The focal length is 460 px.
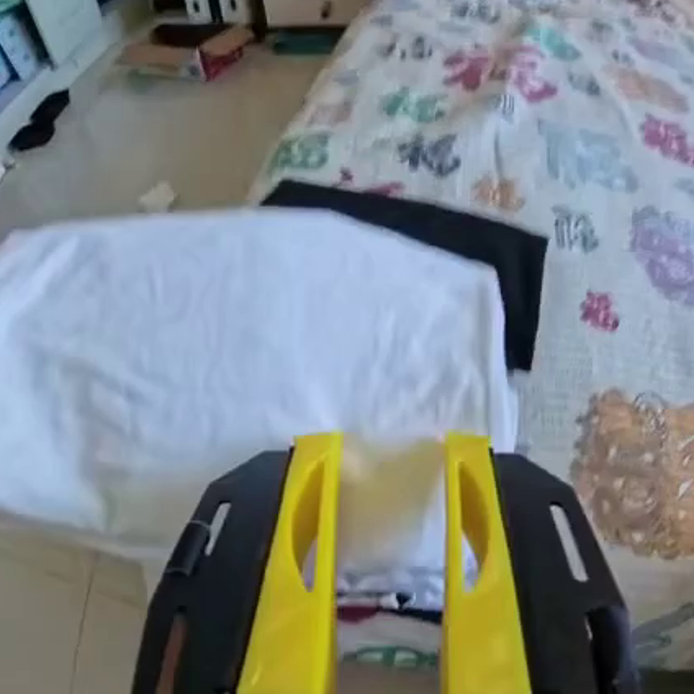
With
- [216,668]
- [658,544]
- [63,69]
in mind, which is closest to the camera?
[216,668]

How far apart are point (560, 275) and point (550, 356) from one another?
97 mm

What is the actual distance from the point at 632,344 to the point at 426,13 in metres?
0.754

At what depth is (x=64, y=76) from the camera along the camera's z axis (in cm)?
155.3

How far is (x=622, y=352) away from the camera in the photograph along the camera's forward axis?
375 millimetres

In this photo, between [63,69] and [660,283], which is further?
[63,69]

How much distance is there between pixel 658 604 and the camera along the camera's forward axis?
26.4 centimetres

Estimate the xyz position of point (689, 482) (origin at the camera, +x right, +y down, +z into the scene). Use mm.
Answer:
(296, 107, 312)

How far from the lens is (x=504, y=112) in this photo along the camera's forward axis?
564mm

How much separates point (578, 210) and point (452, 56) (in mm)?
378

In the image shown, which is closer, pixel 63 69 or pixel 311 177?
pixel 311 177

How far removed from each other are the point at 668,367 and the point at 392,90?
0.501m

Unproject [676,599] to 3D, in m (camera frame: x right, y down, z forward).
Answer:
(0.261, 0.192, 0.264)

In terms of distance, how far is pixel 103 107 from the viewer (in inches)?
60.56

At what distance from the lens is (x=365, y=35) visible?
0.709 m

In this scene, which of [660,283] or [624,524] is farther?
[660,283]

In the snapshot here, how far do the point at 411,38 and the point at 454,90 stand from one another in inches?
7.89

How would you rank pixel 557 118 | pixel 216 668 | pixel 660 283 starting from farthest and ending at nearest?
pixel 557 118 → pixel 660 283 → pixel 216 668

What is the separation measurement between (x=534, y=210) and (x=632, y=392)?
0.733 feet

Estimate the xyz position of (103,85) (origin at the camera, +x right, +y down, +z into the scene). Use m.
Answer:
(-1.013, -1.110, 1.633)

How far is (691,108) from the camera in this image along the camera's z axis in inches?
24.97

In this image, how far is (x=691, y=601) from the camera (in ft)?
0.858

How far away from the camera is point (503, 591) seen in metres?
0.069
